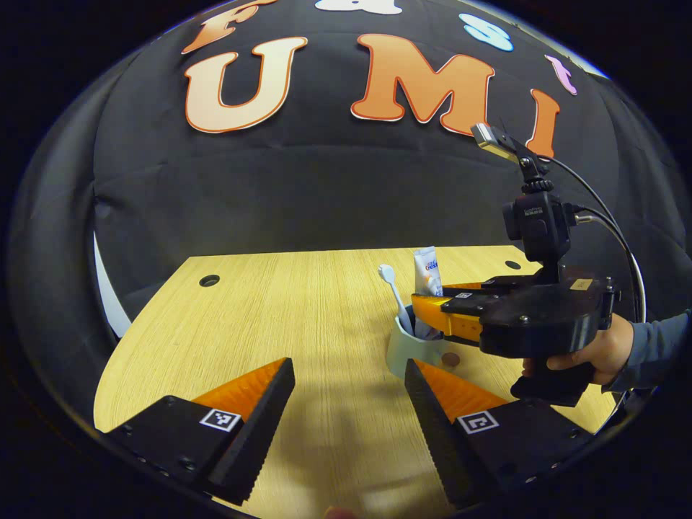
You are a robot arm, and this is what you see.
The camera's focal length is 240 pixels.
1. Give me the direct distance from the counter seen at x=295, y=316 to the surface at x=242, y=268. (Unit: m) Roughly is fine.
Going straight from the counter seen at x=295, y=316 to the surface at x=242, y=268 covers 0.23m.
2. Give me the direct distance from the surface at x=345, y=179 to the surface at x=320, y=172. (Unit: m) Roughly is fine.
Going straight from the surface at x=345, y=179 to the surface at x=320, y=172 covers 0.06m.
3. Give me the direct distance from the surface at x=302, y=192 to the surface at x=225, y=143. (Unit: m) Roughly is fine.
Going straight from the surface at x=302, y=192 to the surface at x=225, y=143 covers 0.23m.
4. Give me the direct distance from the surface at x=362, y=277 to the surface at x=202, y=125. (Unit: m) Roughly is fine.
Going straight from the surface at x=362, y=277 to the surface at x=202, y=125 covers 0.55m.
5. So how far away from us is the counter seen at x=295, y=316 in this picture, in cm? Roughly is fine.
Seen from the camera, the counter seen at x=295, y=316 lies at a depth of 40cm.
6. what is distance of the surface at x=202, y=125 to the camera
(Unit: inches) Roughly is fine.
The camera sees the surface at x=202, y=125 at a depth of 14in.
